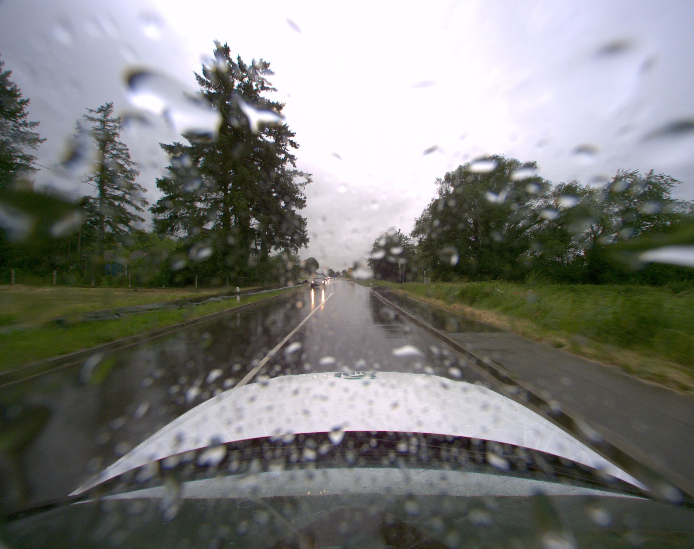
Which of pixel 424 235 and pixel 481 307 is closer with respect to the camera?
pixel 481 307

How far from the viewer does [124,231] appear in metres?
34.3

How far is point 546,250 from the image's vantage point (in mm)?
31096

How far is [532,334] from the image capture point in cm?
596

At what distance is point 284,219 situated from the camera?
2410cm

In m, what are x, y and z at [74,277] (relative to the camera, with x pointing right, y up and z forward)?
(-27.36, -0.41, 25.64)

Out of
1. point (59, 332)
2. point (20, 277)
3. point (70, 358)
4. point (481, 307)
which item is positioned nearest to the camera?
point (70, 358)

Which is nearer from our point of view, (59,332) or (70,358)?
(70,358)

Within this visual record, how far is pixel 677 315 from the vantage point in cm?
434

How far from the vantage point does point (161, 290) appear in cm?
2296

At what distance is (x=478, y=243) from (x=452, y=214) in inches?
207

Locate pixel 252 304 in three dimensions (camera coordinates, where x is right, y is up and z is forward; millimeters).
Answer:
(-5320, -1640, 13847)

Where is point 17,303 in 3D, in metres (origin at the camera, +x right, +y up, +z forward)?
(-16.69, -1.48, 12.95)

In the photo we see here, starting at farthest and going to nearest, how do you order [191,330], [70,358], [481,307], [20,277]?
1. [20,277]
2. [481,307]
3. [191,330]
4. [70,358]

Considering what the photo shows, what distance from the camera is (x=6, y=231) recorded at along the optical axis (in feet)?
81.8

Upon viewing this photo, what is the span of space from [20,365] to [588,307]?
36.6 feet

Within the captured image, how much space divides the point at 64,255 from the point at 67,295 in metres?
11.9

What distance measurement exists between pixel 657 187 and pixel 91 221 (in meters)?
61.7

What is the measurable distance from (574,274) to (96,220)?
5711cm

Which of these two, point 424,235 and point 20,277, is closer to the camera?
point 20,277

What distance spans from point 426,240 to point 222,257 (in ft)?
97.8

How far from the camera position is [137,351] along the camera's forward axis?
22.2 feet

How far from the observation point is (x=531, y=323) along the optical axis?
6874mm
